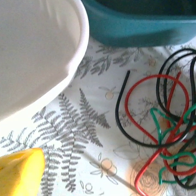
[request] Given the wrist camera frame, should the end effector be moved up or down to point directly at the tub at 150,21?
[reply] up
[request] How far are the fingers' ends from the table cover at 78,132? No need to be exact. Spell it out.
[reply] eight centimetres
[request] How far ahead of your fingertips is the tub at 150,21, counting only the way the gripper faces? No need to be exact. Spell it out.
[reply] seven centimetres
